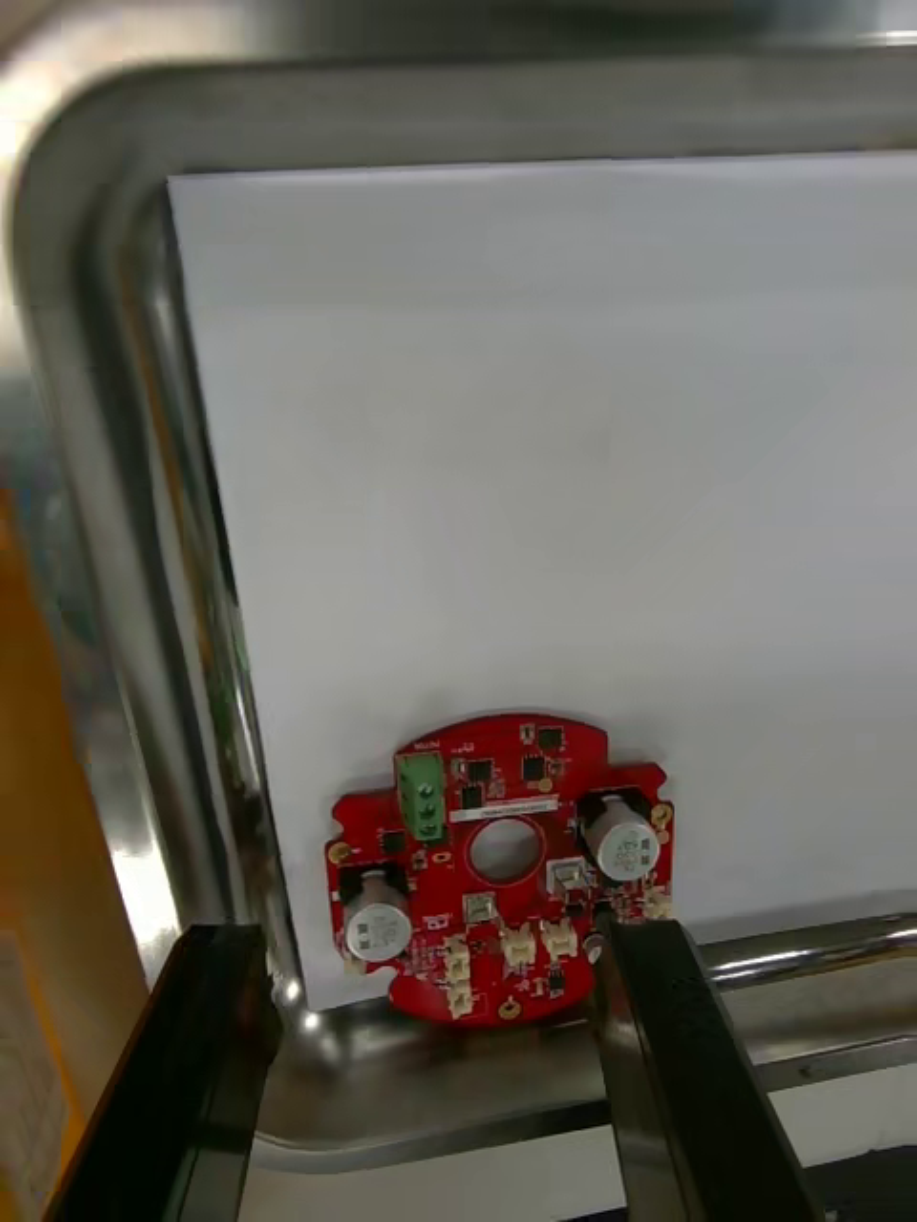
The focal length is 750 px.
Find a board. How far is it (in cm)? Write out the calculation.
Position in the image: (503, 869)
Endpoints: (328, 891), (673, 848)
Size in pixels = √((673 - 328)² + (891 - 848)²) = 348 px
Physical size ≈ 9.2 cm
Distance from the camera = focal length · physical size / size in pixels = 750 · 9.2 / 348 = 19.8 cm
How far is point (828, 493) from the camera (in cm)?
17.8
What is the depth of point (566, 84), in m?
0.120
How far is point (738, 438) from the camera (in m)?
0.170
